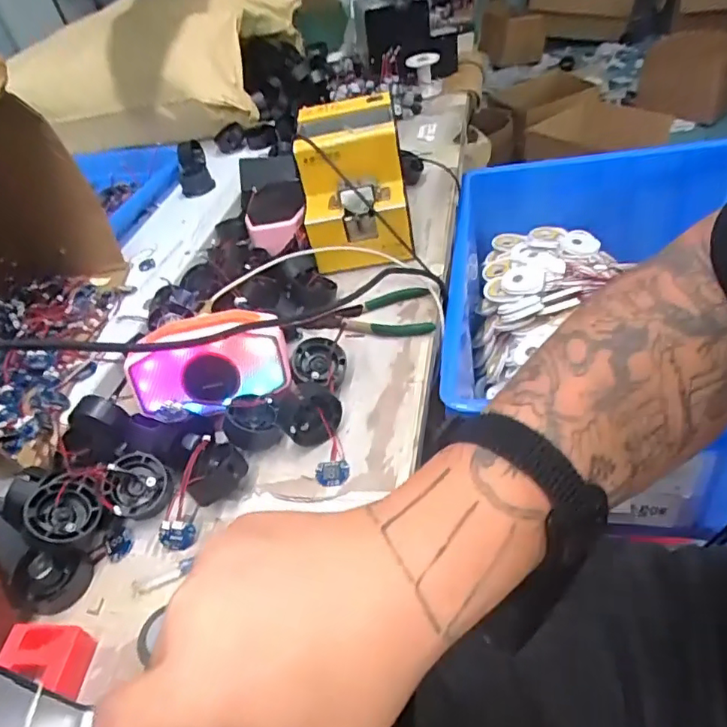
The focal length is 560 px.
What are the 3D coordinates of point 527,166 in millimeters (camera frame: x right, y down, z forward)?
(248, -298, 844)

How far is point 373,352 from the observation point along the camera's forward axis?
1.911ft

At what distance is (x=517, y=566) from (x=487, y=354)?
0.600 m

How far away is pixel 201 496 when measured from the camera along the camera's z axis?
18.26 inches

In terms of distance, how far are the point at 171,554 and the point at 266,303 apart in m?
0.293

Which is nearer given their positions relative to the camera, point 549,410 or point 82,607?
point 549,410

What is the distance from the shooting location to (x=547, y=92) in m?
2.196

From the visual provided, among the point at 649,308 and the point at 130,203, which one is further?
the point at 130,203

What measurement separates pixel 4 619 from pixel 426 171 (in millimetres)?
715

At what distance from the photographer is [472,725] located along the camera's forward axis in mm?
386

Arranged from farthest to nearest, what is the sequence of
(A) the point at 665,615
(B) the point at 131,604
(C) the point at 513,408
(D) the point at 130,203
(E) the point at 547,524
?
(D) the point at 130,203
(B) the point at 131,604
(A) the point at 665,615
(C) the point at 513,408
(E) the point at 547,524

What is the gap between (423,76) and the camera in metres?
1.081

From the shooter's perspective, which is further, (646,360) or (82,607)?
(82,607)

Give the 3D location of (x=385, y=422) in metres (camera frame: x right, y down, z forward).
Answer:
(0.020, 0.054, 0.517)

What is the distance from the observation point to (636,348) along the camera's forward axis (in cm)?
25.9

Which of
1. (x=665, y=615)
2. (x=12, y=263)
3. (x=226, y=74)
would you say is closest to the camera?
(x=665, y=615)

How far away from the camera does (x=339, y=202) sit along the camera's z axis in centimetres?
66.4

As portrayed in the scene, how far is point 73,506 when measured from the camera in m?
0.453

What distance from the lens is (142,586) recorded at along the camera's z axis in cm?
44.2

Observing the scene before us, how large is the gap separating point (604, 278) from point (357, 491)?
50.6 cm

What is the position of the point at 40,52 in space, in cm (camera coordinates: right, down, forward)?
(-59.8, -57.4, 103.4)

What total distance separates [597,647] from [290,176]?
68.2 cm

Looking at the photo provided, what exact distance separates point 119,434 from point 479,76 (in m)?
1.056
